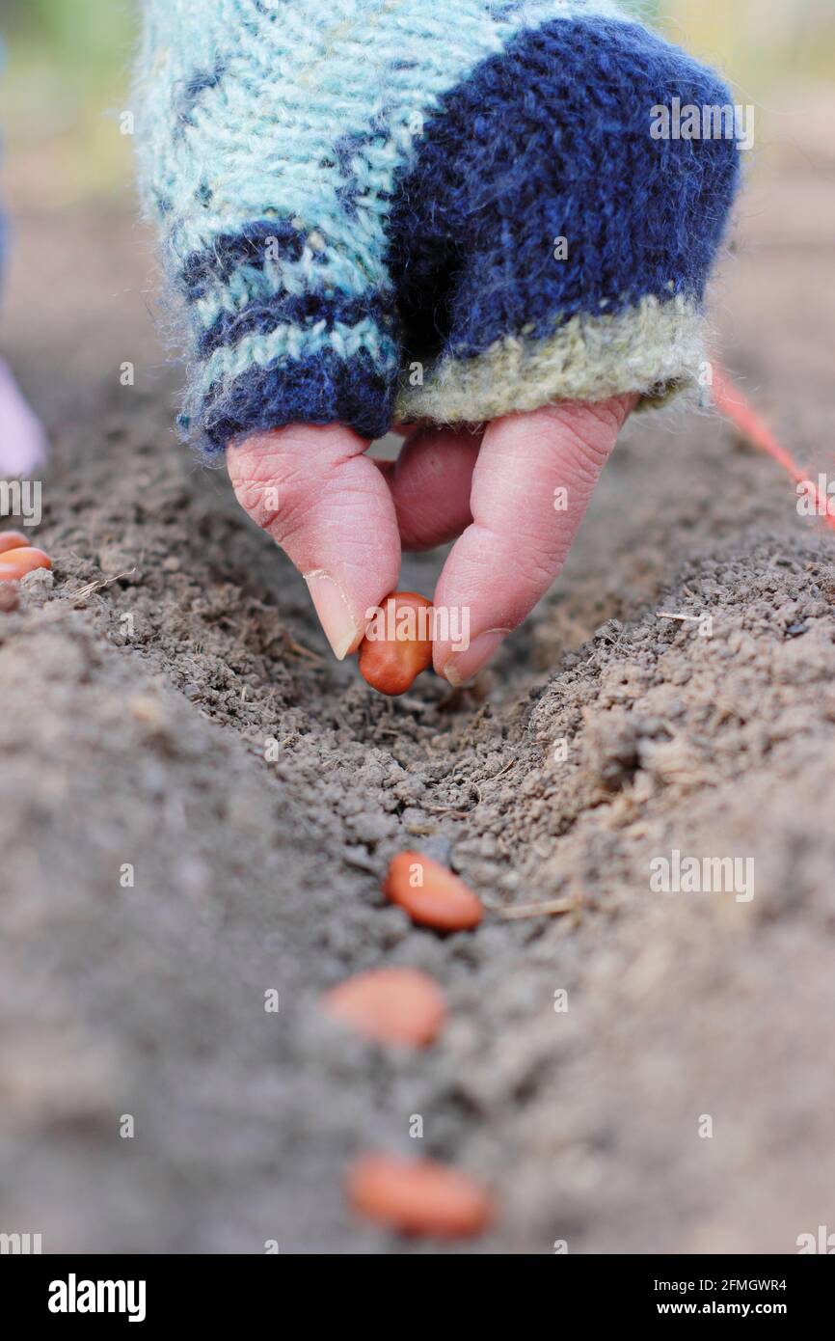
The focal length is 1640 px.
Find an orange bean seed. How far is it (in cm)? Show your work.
Pixel: (418, 1196)
Edge pixels: (347, 1179), (492, 1216)
Size in the image = √((492 − 347)² + (1216 − 1179)²) = 150 px
Real size ≈ 1.5 cm
Distance = focal length × real size ÷ size in the image = 1640 × 1.5 ÷ 150 = 16.4 cm
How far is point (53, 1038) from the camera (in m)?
0.17
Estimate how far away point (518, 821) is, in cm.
21.7
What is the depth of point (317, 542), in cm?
23.5
